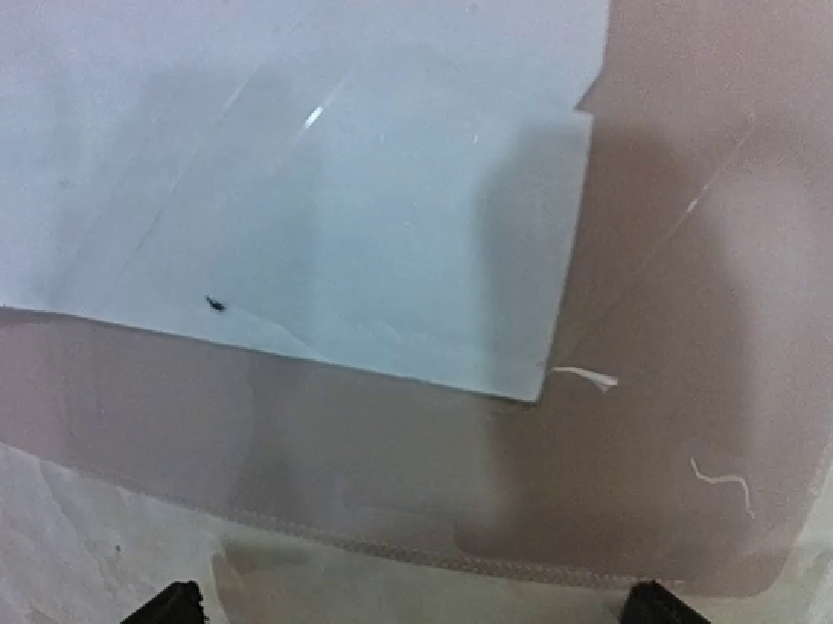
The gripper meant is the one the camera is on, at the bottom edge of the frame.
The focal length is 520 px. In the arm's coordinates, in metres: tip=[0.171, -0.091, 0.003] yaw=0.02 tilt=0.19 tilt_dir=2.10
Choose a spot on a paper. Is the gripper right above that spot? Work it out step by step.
Paper: pixel (351, 171)
Spot straight below the gripper: (417, 602)
Error right in the picture ≈ -0.010 m
Error up in the picture ≈ 0.082 m
Picture right, in the arm's axes = (cos(yaw), sin(yaw)) = (cos(0.02), sin(0.02)) = (1.000, 0.020)
Picture up, in the arm's axes = (-sin(yaw), cos(yaw)) = (-0.020, 1.000)
Move = error right × picture right + error up × picture up = -0.010 × (1.000, 0.020) + 0.082 × (-0.020, 1.000) = (-0.012, 0.082) m
New position = tip + move = (0.171, -0.091) + (-0.012, 0.082) = (0.159, -0.009) m
Length of the move = √((-0.012)² + 0.082²) = 0.083 m
Lined up (within 0.02 m)? 0.083 ≥ 0.02, so no
